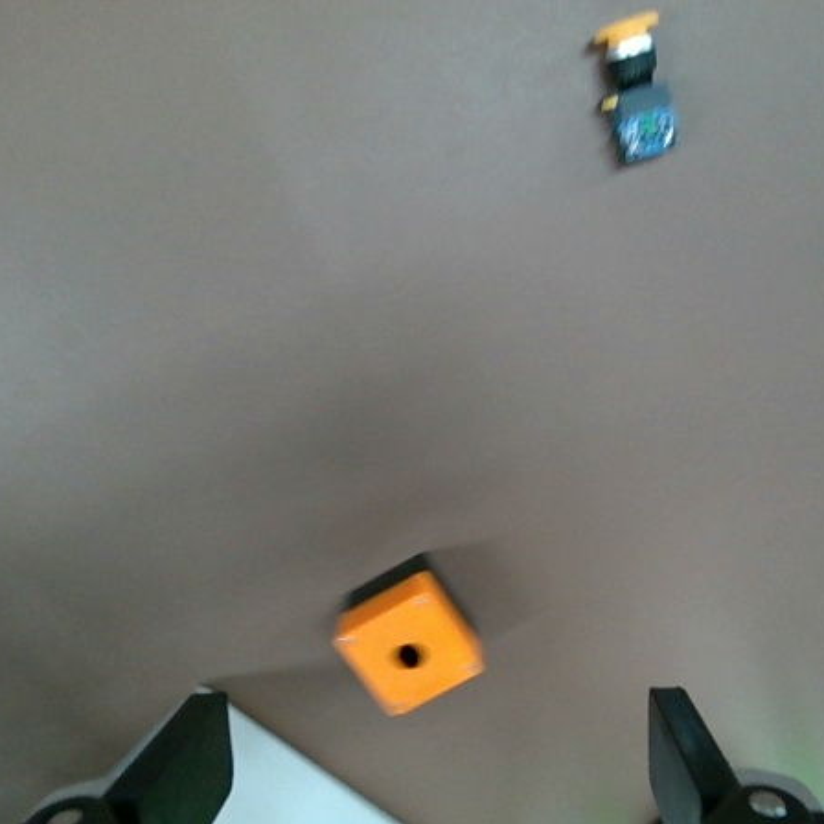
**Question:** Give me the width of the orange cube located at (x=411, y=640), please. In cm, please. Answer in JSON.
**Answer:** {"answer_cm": 8.4}

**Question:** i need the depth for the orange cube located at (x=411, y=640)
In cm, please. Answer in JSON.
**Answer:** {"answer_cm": 49.6}

